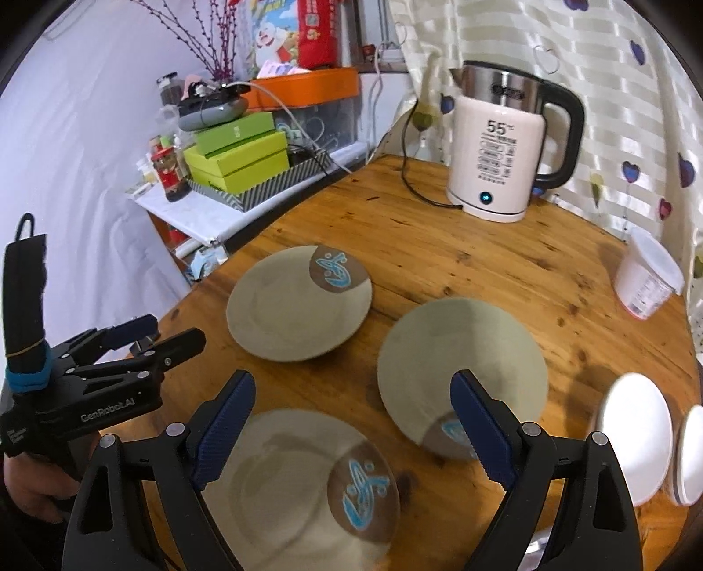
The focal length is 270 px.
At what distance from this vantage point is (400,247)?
33.1 cm

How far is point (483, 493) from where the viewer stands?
0.146 meters

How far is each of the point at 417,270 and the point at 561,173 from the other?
0.974 ft

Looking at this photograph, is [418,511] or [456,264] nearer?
[418,511]

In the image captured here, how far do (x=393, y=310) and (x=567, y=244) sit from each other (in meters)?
0.321

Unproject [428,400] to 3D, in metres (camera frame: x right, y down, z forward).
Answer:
(0.061, 0.081, 0.195)

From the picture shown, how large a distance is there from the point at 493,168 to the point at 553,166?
0.583 ft

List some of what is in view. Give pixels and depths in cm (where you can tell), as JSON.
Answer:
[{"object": "round wooden table", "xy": [439, 246], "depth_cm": 32.7}, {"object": "white electric kettle", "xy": [501, 145], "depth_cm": 27.5}, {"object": "white lidded tub", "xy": [646, 281]}]

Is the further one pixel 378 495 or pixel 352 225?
pixel 352 225

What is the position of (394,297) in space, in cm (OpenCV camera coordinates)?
(4.5, -0.1, 27.9)

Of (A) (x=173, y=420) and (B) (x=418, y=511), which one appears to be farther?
(A) (x=173, y=420)

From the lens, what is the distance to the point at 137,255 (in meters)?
0.827

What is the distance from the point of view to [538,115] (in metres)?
0.240

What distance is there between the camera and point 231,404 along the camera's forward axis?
8.6 centimetres

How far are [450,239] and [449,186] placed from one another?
0.418 ft

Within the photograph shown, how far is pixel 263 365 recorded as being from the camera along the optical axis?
9.38 inches

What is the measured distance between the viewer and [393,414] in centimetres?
18.2

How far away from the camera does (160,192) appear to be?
0.618 meters
